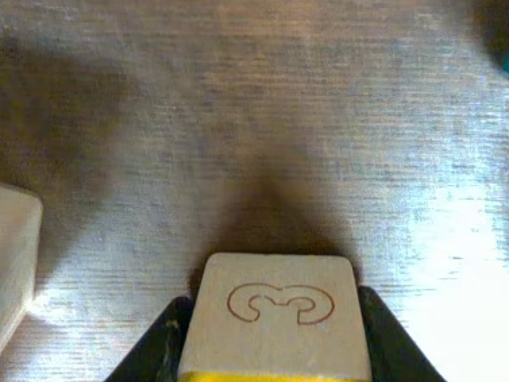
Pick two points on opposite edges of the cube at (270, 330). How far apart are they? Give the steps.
Actual size ≈ 3.0 cm
Edges: (189, 330), (363, 330)
Apparent size = 363 − 189 = 174 px
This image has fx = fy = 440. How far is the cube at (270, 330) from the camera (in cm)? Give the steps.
Distance = focal length × actual size / apparent size = 440 × 3.0 / 174 = 7.6 cm
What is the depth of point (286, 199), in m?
0.09
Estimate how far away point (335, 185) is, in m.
0.09
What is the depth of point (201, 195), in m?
0.09
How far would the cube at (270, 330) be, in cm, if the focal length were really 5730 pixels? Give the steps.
Distance = focal length × actual size / apparent size = 5730 × 3.0 / 174 = 98.8 cm
